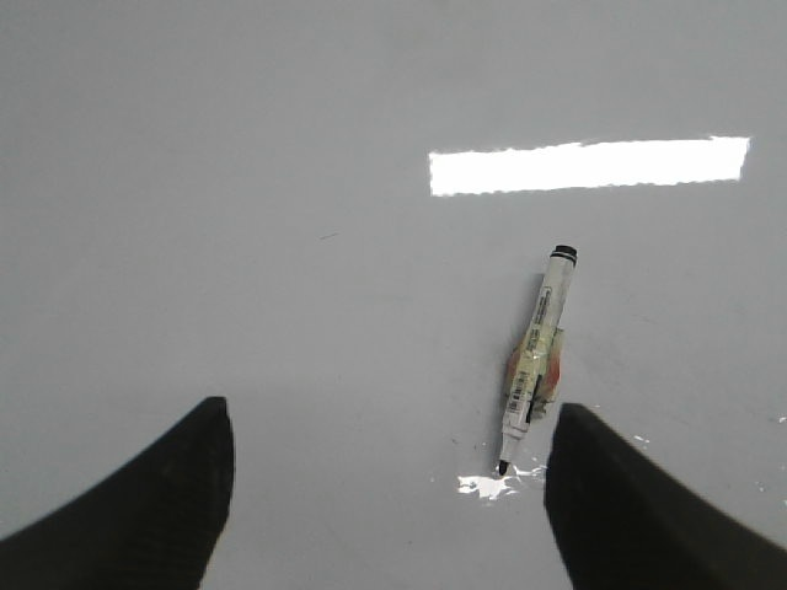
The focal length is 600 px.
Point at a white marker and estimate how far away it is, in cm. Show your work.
Location: (534, 365)
Endpoints: (512, 357), (558, 364)
Apparent span = sqrt((558 - 512)**2 + (364 - 357)**2) = 47 px
True span ~ 2.6 cm
Depth = focal length * true span / apparent span = 600 * 2.6 / 47 = 33.2 cm
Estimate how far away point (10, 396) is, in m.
0.371
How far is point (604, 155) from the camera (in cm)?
40.3
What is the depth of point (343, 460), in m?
0.355
